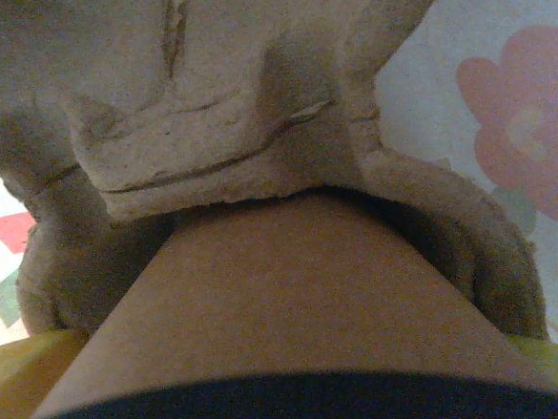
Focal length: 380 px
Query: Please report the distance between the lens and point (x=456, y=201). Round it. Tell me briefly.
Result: Close to 8 cm.
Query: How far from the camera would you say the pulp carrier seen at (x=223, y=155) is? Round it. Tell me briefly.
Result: Roughly 8 cm from the viewpoint.
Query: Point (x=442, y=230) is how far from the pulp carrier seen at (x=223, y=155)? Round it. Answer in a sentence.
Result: That's roughly 5 cm.
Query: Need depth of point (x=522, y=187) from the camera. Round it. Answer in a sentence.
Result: It's 11 cm away.
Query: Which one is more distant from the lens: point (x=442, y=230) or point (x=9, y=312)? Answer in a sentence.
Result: Point (x=9, y=312) sits farther back.
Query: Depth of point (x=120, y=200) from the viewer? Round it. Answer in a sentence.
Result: It's 8 cm away.
